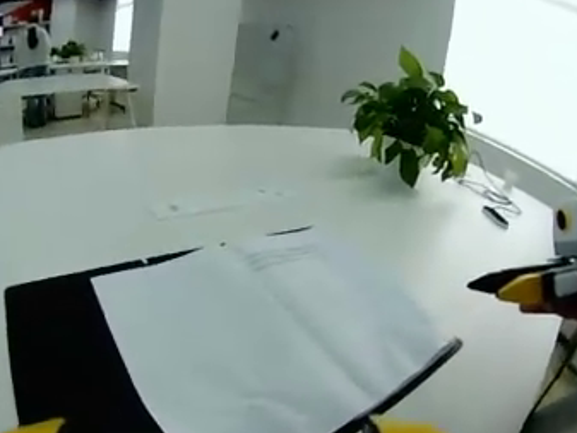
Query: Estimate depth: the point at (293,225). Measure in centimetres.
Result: 63.2
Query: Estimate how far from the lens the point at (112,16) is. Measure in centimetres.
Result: 609.1
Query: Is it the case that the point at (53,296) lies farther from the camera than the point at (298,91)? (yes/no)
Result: no
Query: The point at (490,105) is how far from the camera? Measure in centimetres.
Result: 218.1
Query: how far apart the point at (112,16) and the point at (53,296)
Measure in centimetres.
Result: 792.0
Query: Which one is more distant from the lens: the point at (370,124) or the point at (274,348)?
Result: point at (370,124)
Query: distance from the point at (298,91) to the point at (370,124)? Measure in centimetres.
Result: 246.5
